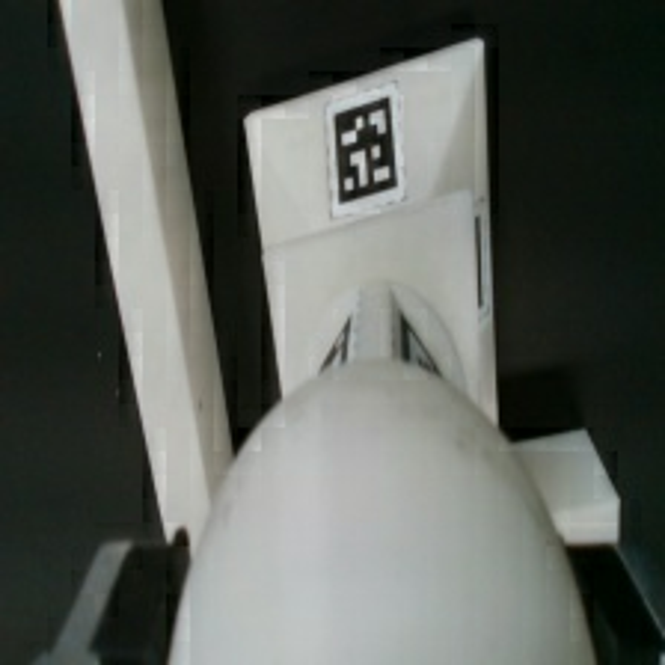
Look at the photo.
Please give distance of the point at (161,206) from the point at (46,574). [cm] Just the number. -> 14.5
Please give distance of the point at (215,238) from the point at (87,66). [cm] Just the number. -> 5.7
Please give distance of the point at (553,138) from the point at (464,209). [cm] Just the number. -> 7.0
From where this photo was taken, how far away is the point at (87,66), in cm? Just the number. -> 14.9
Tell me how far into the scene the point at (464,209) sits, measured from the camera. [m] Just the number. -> 0.124
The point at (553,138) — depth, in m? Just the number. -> 0.173
